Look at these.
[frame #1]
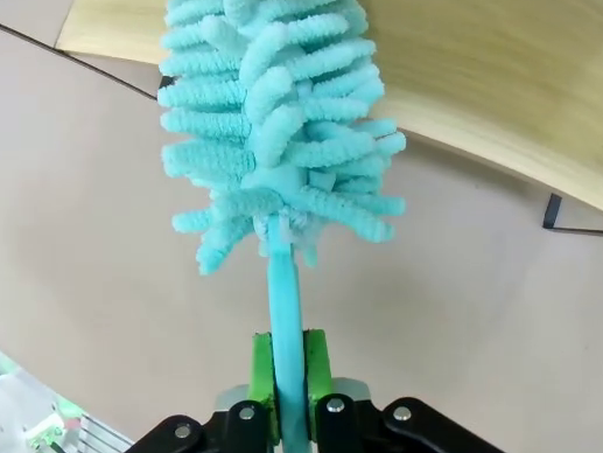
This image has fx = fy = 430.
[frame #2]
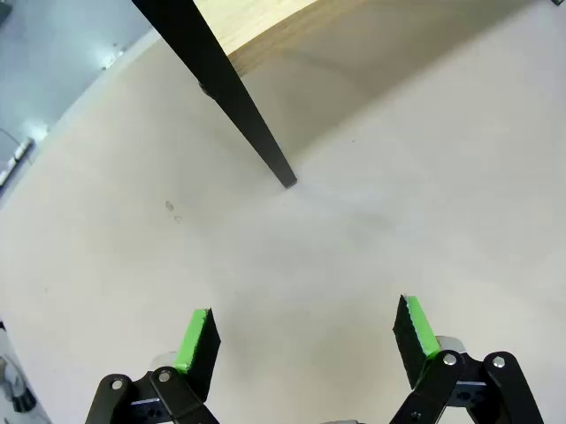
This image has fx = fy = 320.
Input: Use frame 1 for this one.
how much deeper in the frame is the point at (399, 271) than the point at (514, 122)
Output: 7.0 inches
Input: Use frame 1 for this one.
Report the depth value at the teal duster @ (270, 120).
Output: 4.3 inches
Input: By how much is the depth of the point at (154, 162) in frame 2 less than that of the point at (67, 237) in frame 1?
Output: 4.9 inches
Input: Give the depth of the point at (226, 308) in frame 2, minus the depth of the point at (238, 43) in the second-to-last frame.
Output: 5.3 inches
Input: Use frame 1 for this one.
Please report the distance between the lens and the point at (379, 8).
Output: 7.9 inches
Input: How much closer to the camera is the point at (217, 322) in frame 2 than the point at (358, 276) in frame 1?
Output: 5.0 inches
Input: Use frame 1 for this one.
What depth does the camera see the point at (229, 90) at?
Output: 4.7 inches
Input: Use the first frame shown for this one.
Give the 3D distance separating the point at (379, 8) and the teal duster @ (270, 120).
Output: 5.3 inches
